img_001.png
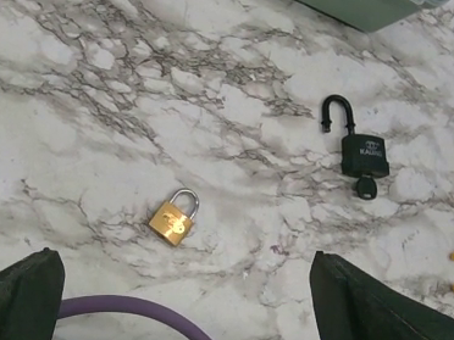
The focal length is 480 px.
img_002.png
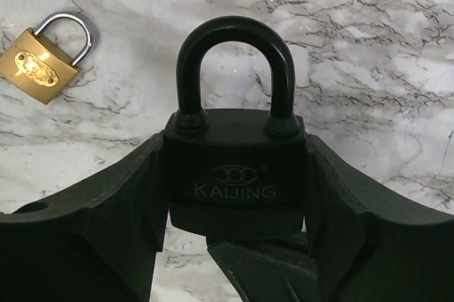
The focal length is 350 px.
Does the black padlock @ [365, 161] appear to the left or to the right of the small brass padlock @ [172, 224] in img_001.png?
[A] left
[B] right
[B] right
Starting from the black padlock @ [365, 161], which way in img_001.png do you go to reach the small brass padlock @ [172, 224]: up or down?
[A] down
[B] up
[A] down
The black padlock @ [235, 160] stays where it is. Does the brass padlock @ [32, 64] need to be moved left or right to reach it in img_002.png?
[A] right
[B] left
[A] right
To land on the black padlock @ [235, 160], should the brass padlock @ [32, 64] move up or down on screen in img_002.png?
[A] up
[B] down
[B] down
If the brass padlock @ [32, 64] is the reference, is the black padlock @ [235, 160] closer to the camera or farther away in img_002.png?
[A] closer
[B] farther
[A] closer
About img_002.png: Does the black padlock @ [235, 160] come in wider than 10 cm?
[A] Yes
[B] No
[B] No
